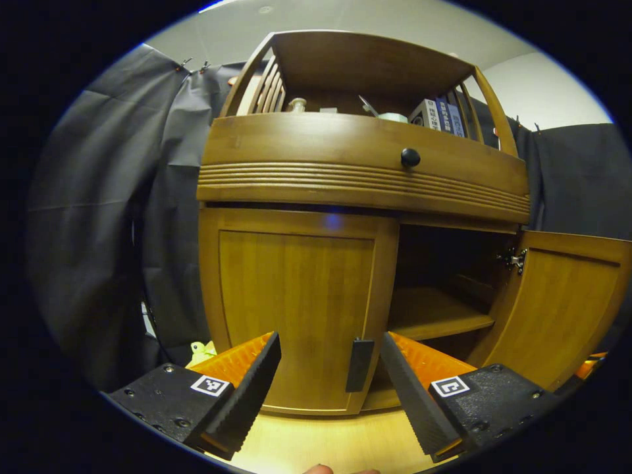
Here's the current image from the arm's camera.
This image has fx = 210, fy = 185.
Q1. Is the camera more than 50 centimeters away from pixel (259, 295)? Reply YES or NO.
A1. NO

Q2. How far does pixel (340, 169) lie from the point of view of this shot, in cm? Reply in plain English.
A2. About 23.1 centimeters from the camera.

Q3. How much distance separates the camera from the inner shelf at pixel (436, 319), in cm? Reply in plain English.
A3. Around 32.9 centimeters.

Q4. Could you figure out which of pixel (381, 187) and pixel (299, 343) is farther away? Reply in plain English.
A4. Pixel (299, 343).

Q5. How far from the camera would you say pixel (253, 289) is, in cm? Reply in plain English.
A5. Close to 25.8 centimeters.

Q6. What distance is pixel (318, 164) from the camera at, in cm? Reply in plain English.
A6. I'd estimate 23.2 centimeters.

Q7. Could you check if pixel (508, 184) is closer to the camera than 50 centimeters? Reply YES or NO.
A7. YES

